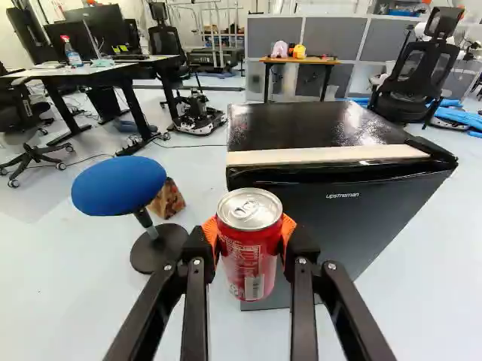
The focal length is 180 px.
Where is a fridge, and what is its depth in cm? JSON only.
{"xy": [339, 214], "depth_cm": 41.9}
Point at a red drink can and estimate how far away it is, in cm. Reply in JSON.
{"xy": [247, 259], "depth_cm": 14.6}
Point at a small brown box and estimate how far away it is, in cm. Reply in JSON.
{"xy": [167, 199], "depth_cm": 117.1}
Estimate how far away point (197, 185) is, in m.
1.521
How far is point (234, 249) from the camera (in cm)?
14.1
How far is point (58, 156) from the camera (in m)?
1.999
